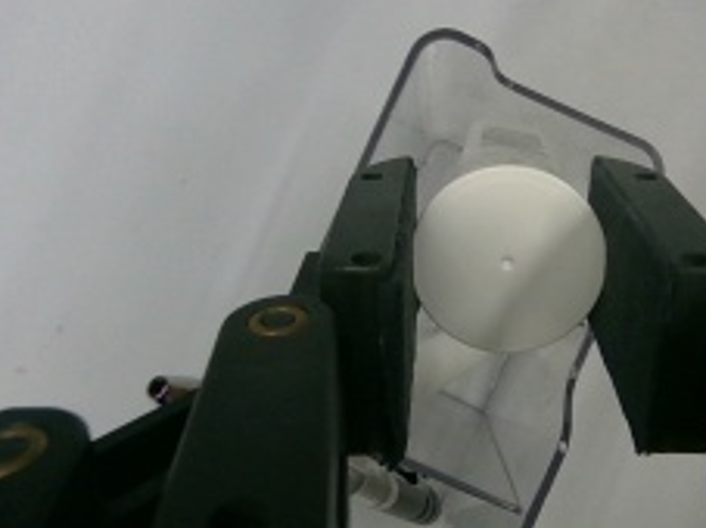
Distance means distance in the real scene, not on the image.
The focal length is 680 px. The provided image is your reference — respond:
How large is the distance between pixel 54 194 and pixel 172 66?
0.199 feet

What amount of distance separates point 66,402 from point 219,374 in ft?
0.66

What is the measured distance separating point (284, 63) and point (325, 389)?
19.6 centimetres

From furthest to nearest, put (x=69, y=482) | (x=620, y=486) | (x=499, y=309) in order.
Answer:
1. (x=620, y=486)
2. (x=499, y=309)
3. (x=69, y=482)

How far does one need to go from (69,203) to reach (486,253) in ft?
0.64

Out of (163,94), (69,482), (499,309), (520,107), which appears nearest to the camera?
(69,482)

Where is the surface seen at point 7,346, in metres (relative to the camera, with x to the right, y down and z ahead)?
(-0.117, 0.028, 0.252)

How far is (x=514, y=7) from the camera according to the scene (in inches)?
9.17

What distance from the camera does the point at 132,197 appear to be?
24.8 centimetres

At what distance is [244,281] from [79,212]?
6.3 centimetres

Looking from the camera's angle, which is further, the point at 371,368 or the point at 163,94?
the point at 163,94

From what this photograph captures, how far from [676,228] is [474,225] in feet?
0.09

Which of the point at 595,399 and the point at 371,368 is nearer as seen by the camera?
the point at 371,368

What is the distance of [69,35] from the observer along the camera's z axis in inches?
9.92

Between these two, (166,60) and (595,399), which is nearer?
(595,399)

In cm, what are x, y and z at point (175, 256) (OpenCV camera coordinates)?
(-6.0, -0.3, 24.5)

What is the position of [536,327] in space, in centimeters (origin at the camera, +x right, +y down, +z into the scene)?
(2.7, 0.9, 9.7)

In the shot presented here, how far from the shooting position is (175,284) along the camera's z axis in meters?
0.24

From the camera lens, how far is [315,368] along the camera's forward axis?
0.228 feet

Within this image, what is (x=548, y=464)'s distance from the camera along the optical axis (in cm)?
13.3

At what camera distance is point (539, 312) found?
97 mm

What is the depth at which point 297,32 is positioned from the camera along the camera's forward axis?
24.3 centimetres

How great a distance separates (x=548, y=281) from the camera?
0.316ft
